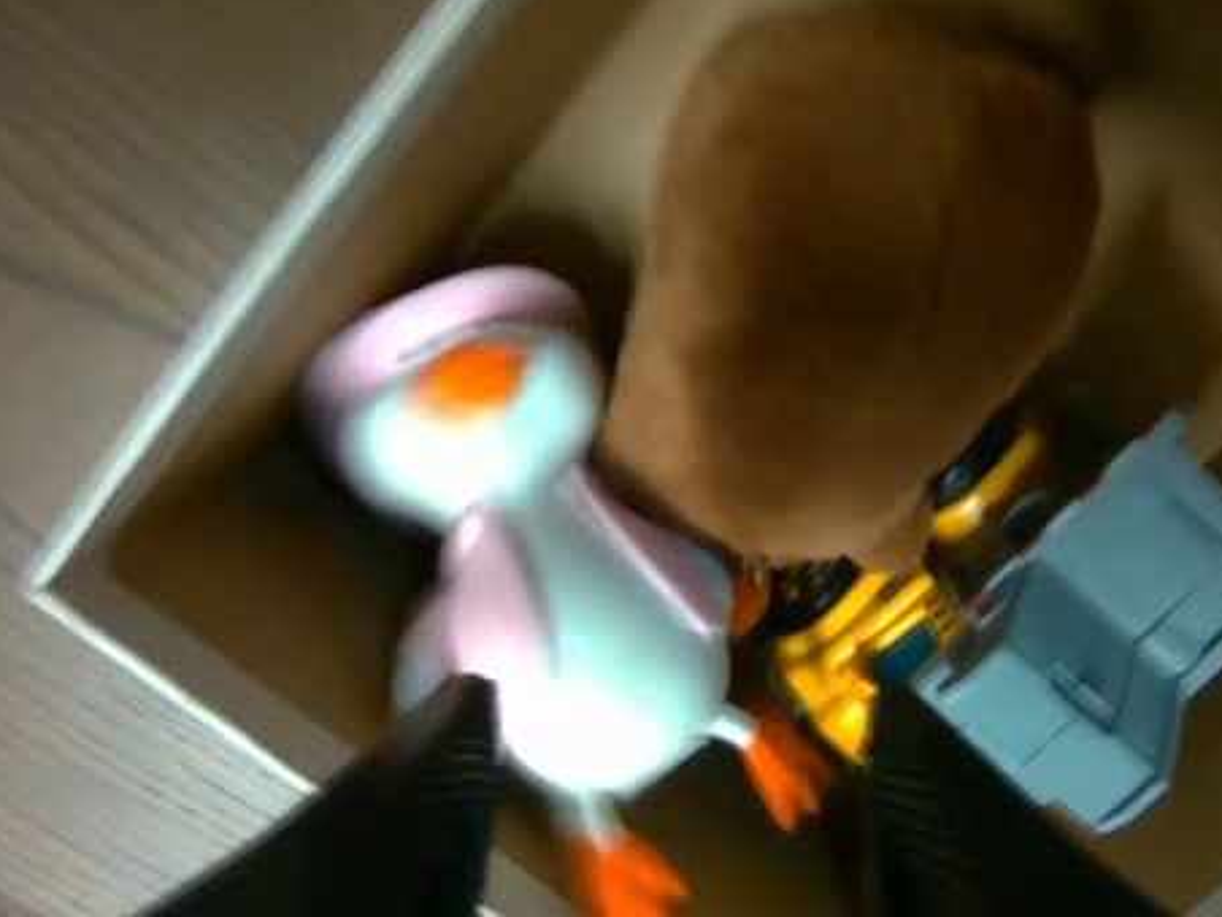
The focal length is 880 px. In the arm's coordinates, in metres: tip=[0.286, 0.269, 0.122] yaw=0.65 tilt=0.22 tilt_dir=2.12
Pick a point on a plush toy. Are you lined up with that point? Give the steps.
Plush toy: at (579, 607)
Spot straight below the gripper: (663, 535)
Gap right in the picture ≈ -0.016 m
Gap up in the picture ≈ -0.011 m
Picture right, in the arm's axes = (cos(yaw), sin(yaw)) = (cos(0.65), sin(0.65)) = (0.796, 0.605)
Picture up, in the arm's axes = (-sin(yaw), cos(yaw)) = (-0.605, 0.796)
Move = gap right · picture right + gap up · picture up = -0.016 · (0.796, 0.605) + (-0.011) · (-0.605, 0.796) = (-0.006, -0.018) m
Goal = tip + move = (0.286, 0.269) + (-0.006, -0.018) = (0.280, 0.251) m
Length of the move = √((-0.006)² + (-0.018)²) = 0.019 m
Lined up (within 0.02 m)? 0.019 < 0.02, so yes
